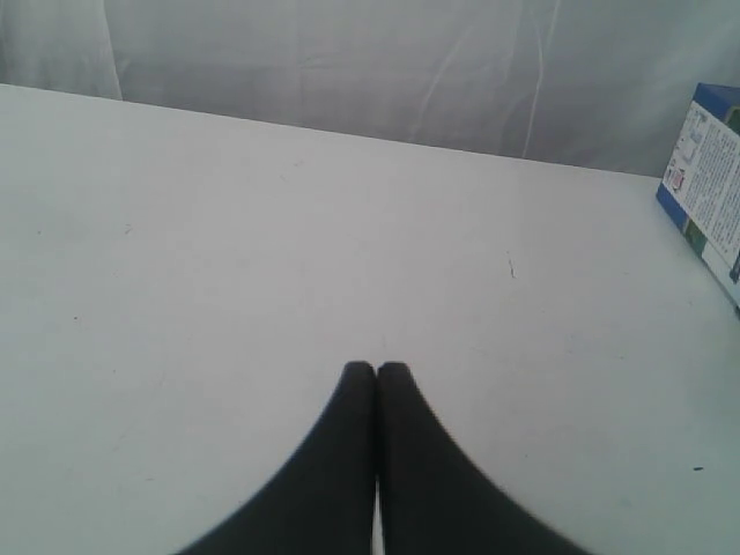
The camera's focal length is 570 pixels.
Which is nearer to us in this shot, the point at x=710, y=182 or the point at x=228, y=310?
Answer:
The point at x=228, y=310.
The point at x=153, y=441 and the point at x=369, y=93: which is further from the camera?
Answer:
The point at x=369, y=93.
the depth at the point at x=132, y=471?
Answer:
0.295 metres.
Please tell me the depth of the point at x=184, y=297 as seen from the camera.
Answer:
0.389 metres.
